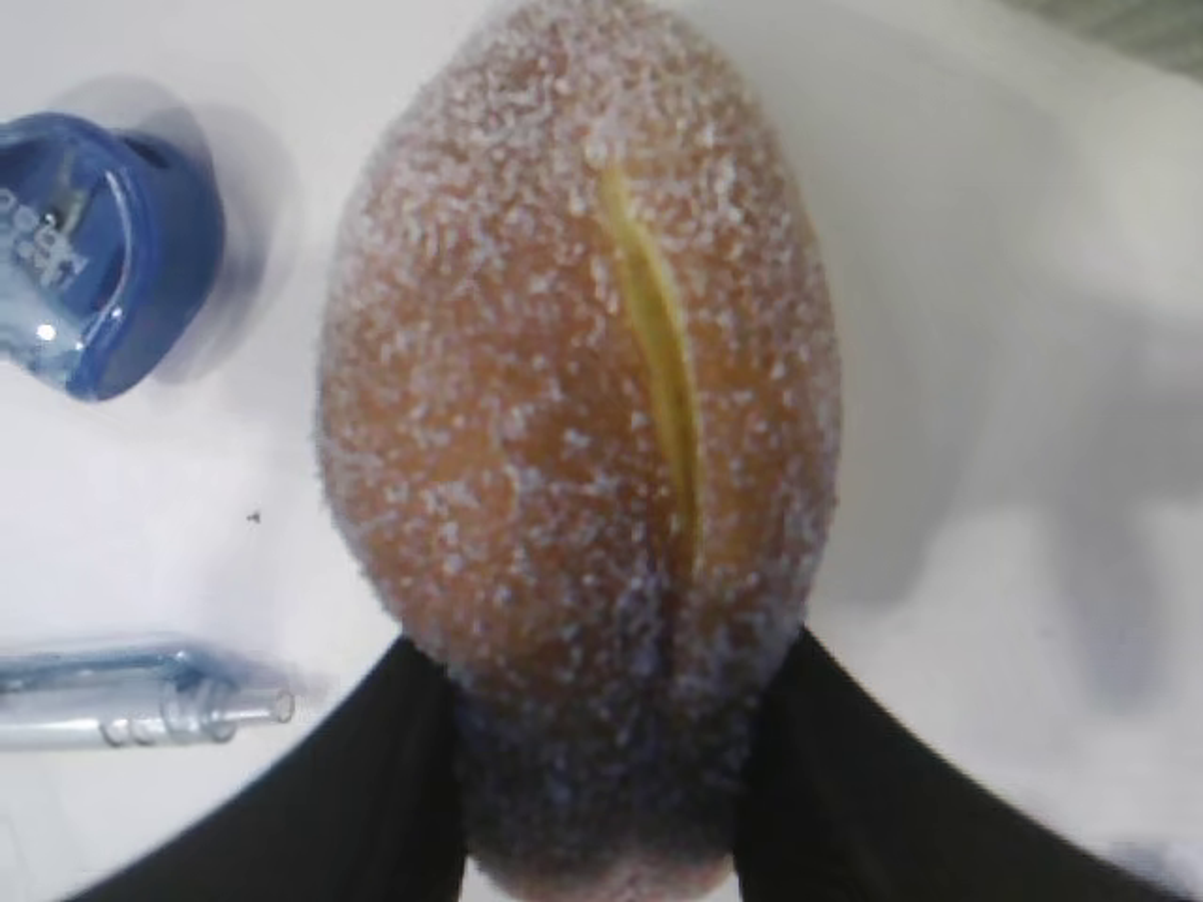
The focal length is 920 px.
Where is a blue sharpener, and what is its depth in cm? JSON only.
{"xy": [109, 217], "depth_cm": 13.1}
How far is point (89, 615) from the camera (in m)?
0.162
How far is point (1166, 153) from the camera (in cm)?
12.5
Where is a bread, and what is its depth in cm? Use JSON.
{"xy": [578, 418], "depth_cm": 8.3}
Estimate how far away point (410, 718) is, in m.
0.085
